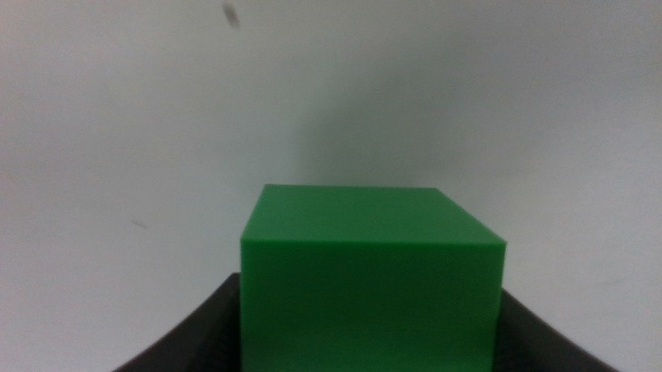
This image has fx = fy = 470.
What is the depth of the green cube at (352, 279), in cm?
10.3
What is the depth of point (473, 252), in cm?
10.0
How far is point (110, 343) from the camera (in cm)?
15.6
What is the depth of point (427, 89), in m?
0.150
